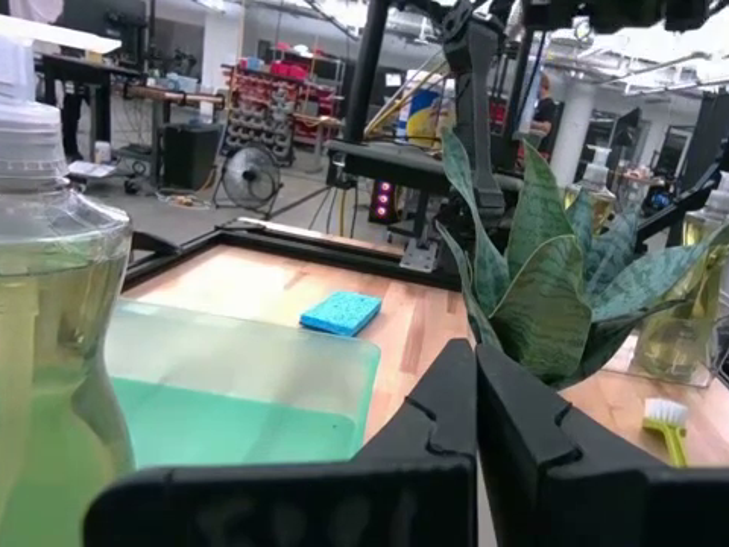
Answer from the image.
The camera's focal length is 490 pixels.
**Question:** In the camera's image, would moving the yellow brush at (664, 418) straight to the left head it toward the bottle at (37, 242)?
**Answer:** Yes

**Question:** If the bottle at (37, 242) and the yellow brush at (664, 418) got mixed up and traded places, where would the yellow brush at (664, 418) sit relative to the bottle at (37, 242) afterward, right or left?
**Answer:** Left

